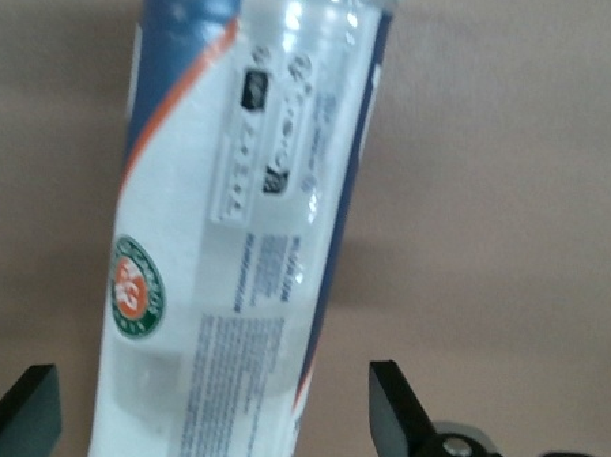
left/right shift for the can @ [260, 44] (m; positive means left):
-0.013
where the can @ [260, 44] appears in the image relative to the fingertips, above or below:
above
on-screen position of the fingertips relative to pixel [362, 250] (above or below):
below
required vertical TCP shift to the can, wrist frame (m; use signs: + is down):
-0.096
